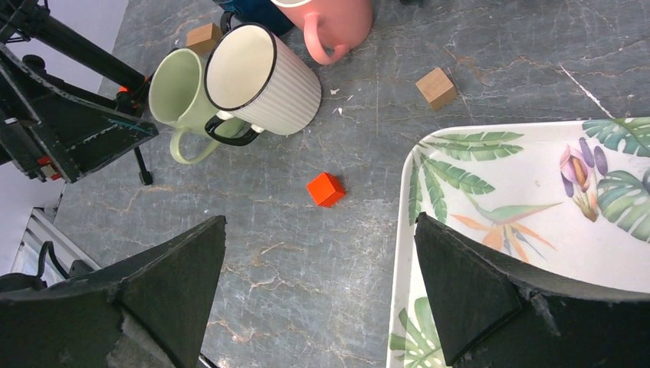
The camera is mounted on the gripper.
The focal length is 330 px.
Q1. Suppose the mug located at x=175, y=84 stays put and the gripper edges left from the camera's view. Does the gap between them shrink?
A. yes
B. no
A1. A. yes

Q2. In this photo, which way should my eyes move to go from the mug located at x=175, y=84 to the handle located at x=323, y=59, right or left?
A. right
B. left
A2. A. right

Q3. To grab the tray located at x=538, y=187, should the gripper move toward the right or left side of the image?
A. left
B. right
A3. B. right

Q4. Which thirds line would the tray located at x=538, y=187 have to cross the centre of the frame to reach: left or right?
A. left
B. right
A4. A. left

